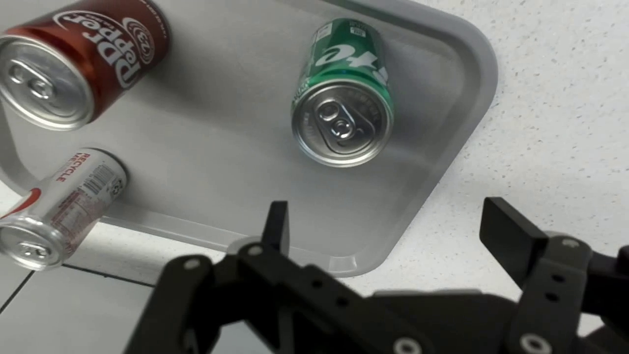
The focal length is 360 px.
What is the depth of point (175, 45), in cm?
27.2
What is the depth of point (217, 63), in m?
0.278
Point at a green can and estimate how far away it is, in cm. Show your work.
Location: (344, 64)
Opposite edges: (296, 92), (389, 92)
Span in pixels = 389 - 296 = 93 px
Actual span ~ 4.5 cm
Depth = focal length * actual span / span in pixels = 360 * 4.5 / 93 = 17.4 cm
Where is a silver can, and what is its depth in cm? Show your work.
Location: (78, 192)
Opposite edges: (42, 187), (85, 236)
Span in pixels = sqrt((85 - 42)**2 + (236 - 187)**2) = 65 px
Actual span ~ 5.0 cm
Depth = focal length * actual span / span in pixels = 360 * 5.0 / 65 = 27.7 cm
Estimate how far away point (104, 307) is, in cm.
43.5
